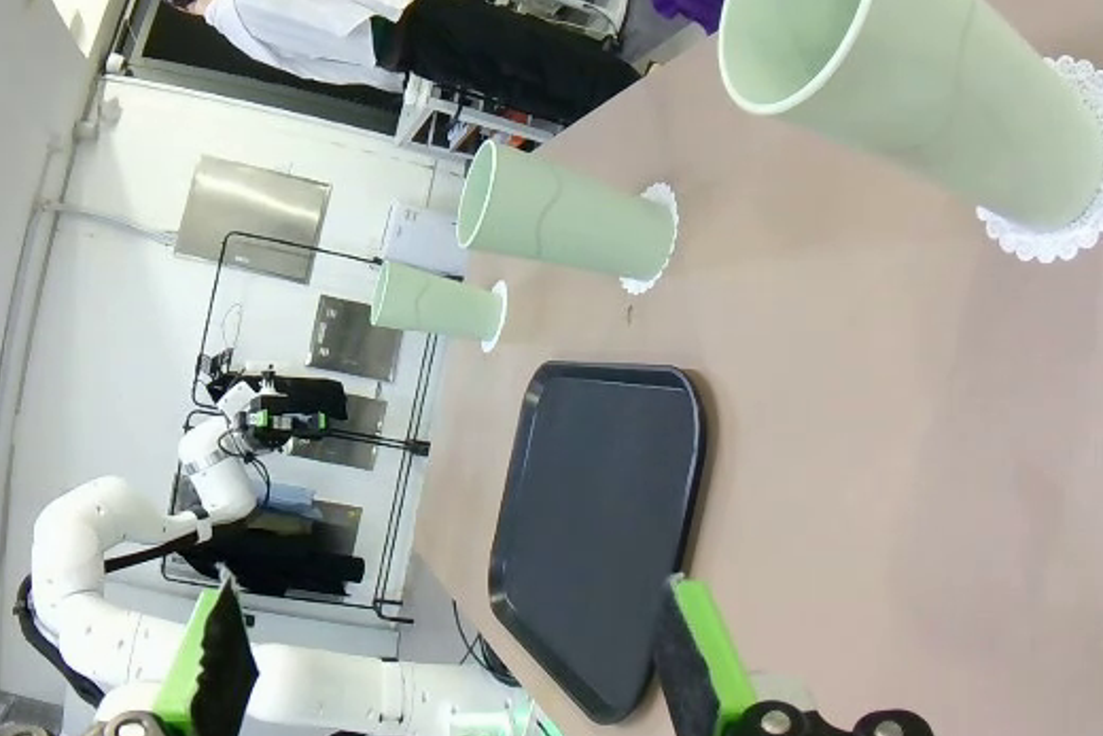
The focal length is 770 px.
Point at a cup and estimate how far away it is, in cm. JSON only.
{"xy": [529, 206], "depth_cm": 56.6}
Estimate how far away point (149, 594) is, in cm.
419.3
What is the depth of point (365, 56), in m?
2.392
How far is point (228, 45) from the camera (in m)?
4.297
